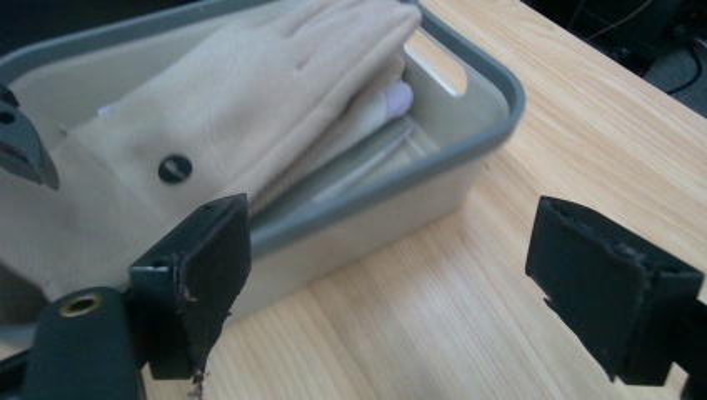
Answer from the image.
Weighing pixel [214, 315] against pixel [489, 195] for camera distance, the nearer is pixel [214, 315].
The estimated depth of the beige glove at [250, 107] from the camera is 19 cm.
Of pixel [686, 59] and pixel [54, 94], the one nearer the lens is pixel [54, 94].
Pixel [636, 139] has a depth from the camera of 29 cm.
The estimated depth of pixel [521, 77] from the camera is 34 cm.
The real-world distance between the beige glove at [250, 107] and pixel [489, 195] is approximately 17 cm.
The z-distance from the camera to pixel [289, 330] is 21 cm.
